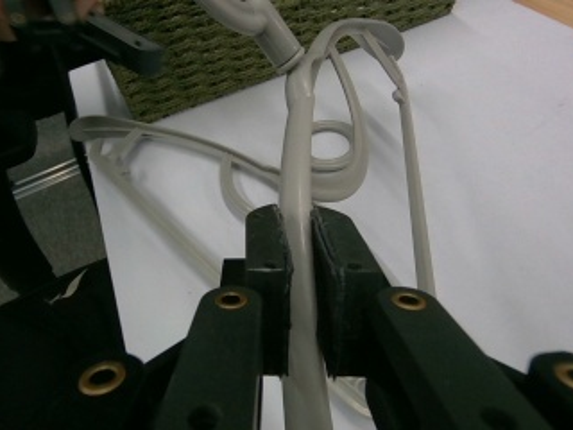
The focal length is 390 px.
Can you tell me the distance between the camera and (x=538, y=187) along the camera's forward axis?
0.982 feet

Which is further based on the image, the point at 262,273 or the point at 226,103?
the point at 226,103

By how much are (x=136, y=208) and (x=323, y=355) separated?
280 millimetres

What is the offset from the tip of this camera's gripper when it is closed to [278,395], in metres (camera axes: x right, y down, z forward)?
(-0.006, 0.099, 0.116)

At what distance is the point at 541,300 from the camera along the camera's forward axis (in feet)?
0.816

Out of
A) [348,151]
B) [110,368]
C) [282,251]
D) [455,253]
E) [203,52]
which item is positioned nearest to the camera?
[110,368]

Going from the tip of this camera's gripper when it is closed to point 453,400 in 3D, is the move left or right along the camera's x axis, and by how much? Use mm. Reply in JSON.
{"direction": "right", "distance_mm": 20}

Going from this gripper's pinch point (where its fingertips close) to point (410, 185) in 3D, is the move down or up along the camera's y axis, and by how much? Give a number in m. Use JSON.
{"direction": "up", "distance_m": 0.030}

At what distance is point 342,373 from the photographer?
0.258 ft

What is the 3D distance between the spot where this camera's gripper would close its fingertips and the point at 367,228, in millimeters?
189

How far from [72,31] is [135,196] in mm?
156

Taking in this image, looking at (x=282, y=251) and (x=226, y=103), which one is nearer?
(x=282, y=251)

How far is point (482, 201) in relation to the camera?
0.297 meters

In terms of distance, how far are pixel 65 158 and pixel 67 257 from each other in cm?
46.8

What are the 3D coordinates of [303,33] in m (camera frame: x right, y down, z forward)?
(0.017, -0.184, 0.395)

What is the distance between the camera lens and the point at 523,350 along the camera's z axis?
0.232 meters

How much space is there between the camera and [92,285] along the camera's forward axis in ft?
1.379

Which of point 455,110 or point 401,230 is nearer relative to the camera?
point 401,230

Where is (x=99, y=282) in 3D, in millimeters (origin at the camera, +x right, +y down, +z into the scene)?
(-210, 75, 423)

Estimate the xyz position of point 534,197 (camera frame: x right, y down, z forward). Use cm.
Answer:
(18.0, -1.2, 29.4)

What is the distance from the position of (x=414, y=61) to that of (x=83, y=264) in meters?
1.117

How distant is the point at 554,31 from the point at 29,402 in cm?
59.3

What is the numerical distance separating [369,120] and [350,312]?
0.311 meters

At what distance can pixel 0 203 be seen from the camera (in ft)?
1.431

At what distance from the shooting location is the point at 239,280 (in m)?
0.082

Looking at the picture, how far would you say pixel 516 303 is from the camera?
24.9cm

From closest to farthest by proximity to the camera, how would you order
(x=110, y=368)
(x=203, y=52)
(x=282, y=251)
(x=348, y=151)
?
(x=110, y=368) → (x=282, y=251) → (x=348, y=151) → (x=203, y=52)
